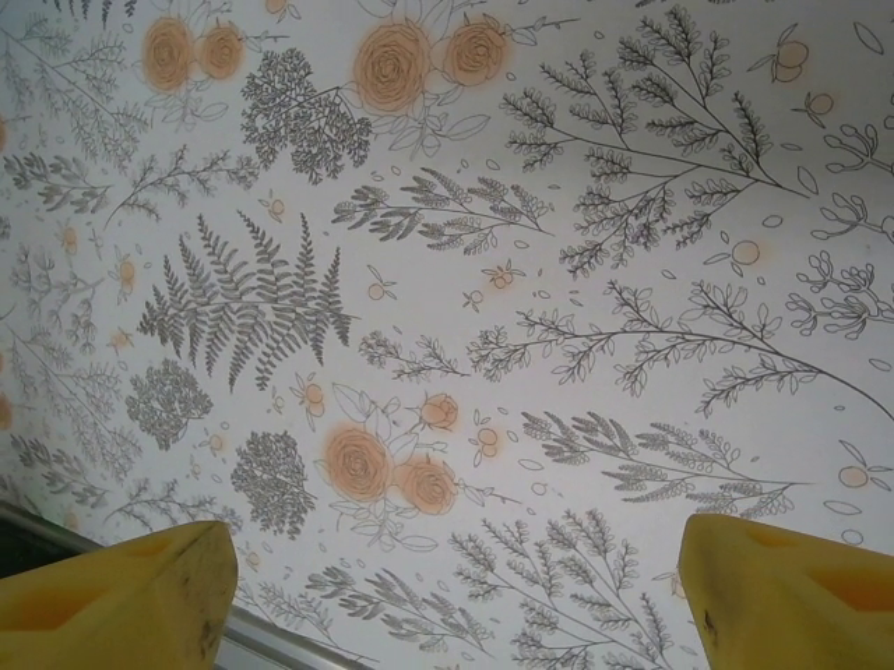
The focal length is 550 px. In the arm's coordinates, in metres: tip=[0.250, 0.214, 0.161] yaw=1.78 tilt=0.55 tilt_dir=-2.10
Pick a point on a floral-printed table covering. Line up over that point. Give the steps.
Floral-printed table covering: at (444, 296)
Where the gripper would land: (601, 392)
Error right in the picture ≈ -0.070 m
Error up in the picture ≈ 0.040 m
Picture right, in the arm's axes = (cos(yaw), sin(yaw)) = (cos(1.78), sin(1.78)) = (-0.208, 0.978)
Picture up, in the arm's axes = (-sin(yaw), cos(yaw)) = (-0.978, -0.208)
Move = error right × picture right + error up × picture up = -0.070 × (-0.208, 0.978) + 0.040 × (-0.978, -0.208) = (-0.025, -0.077) m
New position = tip + move = (0.250, 0.214) + (-0.025, -0.077) = (0.225, 0.137) m
Distance to move = √((-0.025)² + (-0.077)²) = 0.081 m
Already lined up (within 0.02 m)? 0.081 ≥ 0.02, so no
